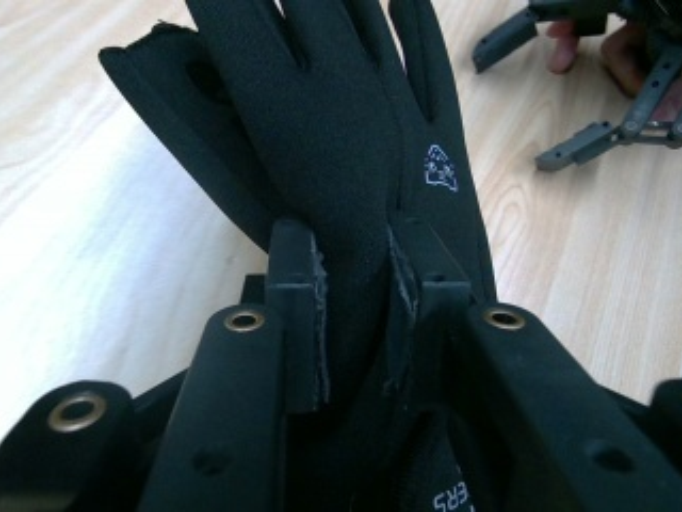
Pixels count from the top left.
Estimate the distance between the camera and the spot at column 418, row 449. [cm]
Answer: 10.4 cm
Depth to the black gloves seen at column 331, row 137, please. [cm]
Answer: 10.9 cm
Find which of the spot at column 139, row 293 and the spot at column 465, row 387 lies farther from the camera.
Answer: the spot at column 139, row 293
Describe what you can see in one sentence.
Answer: My dark gripper jaws are over a black glove with small white markings on a light wood-grain surface, and part of another dark gripper with someone's fingers is visible at the top right.
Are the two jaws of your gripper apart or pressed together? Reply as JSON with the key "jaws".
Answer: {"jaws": "apart"}
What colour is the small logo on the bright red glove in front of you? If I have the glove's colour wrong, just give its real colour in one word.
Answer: Black
